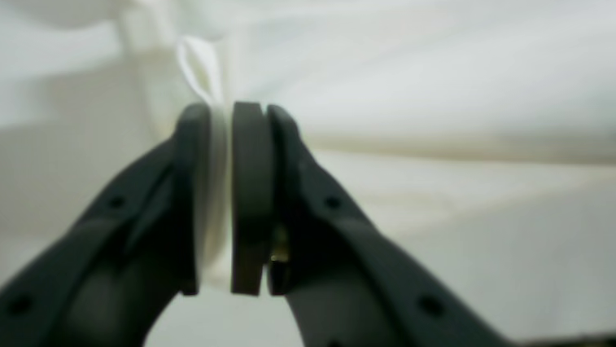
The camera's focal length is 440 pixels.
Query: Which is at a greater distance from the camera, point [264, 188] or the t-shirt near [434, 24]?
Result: the t-shirt near [434, 24]
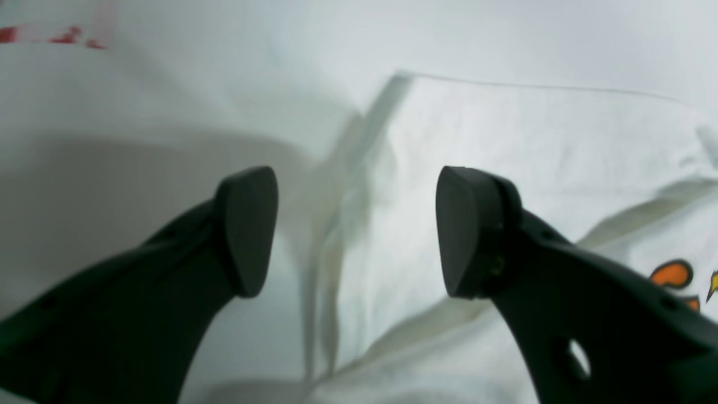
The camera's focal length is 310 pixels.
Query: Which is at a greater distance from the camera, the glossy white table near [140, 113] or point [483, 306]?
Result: point [483, 306]
